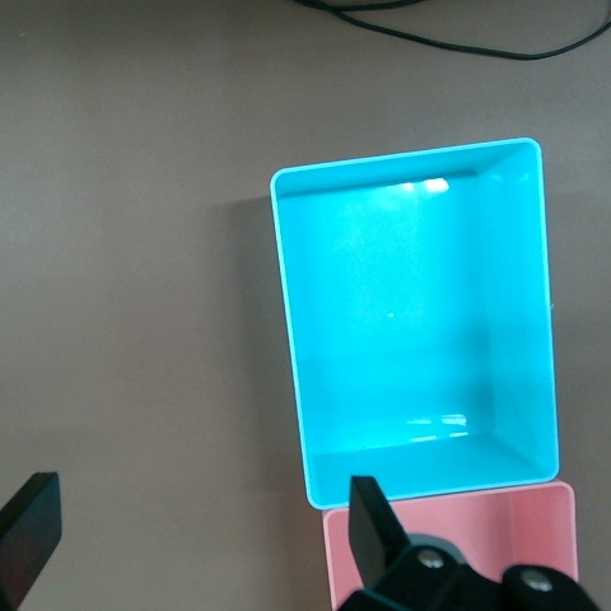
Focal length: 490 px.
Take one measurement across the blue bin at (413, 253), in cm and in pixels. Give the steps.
Physical span ≈ 31.9 cm
Edge pixels: (403, 154), (444, 491)
Apparent span = √((444 − 403)² + (491 − 154)²) = 339 px
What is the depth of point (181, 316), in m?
0.548
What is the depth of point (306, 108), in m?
0.526
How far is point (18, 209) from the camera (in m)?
0.537
